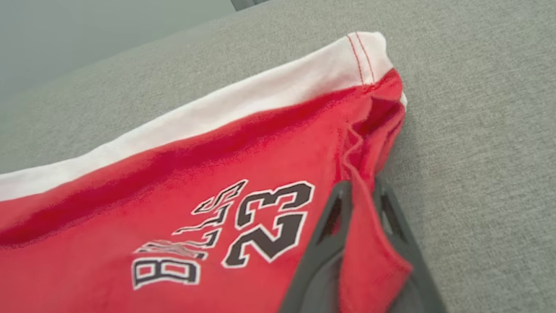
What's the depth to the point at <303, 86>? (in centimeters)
16.1 centimeters
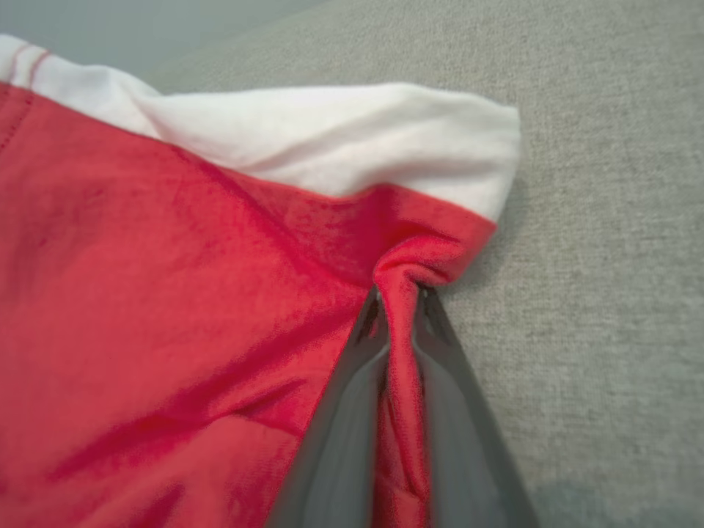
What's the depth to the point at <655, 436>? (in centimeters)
6.2 centimeters
